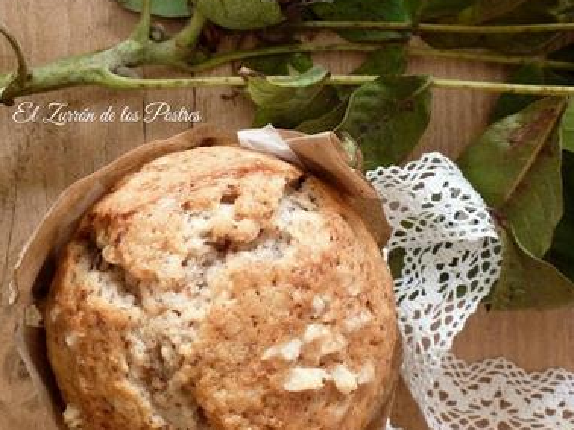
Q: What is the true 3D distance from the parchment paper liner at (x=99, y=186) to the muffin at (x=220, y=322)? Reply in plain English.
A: Just about 1.9in.
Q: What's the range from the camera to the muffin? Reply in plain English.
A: Its depth is about 14.8in.
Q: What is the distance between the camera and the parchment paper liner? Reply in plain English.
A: Depth: 15.9in.
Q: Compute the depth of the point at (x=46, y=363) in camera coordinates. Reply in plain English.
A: Estimated at 16.1in.
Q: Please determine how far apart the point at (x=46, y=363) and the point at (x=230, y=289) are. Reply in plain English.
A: Roughly 2.2in.
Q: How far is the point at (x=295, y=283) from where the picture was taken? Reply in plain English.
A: Somewhere near 15.0in.
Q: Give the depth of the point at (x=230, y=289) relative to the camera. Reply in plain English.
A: It's about 14.9in away.
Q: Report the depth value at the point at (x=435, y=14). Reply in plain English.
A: The camera is 16.9in from the point at (x=435, y=14).
